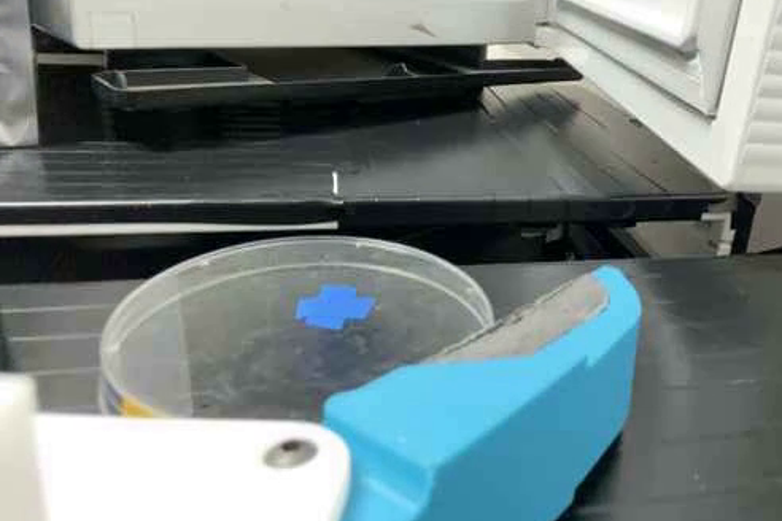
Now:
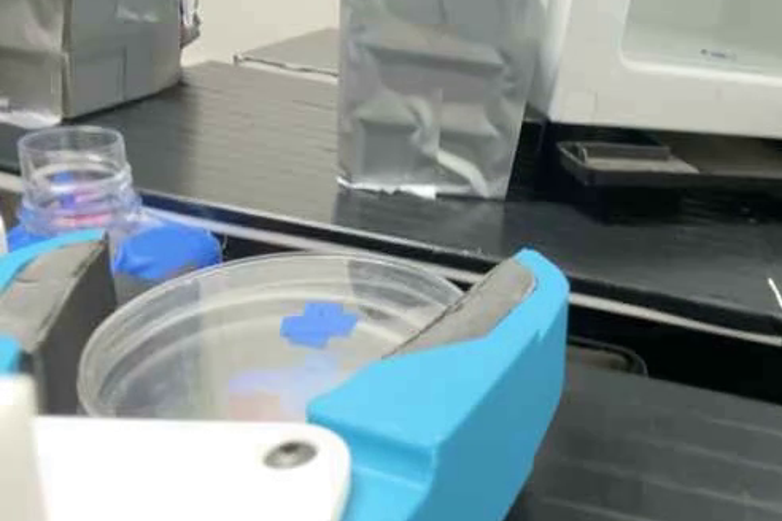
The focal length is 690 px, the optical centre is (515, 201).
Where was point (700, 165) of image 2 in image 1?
[279, 79]
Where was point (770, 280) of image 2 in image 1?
[334, 173]
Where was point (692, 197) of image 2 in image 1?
[284, 115]
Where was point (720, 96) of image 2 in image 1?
[288, 7]
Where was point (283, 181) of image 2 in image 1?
out of view
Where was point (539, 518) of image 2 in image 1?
out of view
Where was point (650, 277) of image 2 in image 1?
[199, 191]
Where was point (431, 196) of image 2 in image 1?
out of view
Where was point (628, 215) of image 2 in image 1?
[200, 140]
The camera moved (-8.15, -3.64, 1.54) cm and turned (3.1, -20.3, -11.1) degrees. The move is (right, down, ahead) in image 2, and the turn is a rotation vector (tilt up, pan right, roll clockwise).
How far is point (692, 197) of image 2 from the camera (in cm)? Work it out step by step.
Match in image 1: (284, 115)
Lens distortion: small
Without the rotation = (284, 115) rotated by (-3.1, 20.3, 11.1) degrees = (552, 139)
Disparity in x = 552 − 692 = -140 px
Pixels from centre = 552 − 515 = 37 px
Depth = (focal length × move right − pixels from centre × move ahead) ÷ disparity = (690 × (-8.15) − 37 × 1.54) ÷ (-140) = (-5623.5 − 56.98) ÷ (-140) = -5680.48 ÷ (-140) = 40.6 cm
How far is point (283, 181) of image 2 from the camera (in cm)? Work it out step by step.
Match in image 1: out of view, so can't triangulate
Estimated depth ≈ 35.3 cm
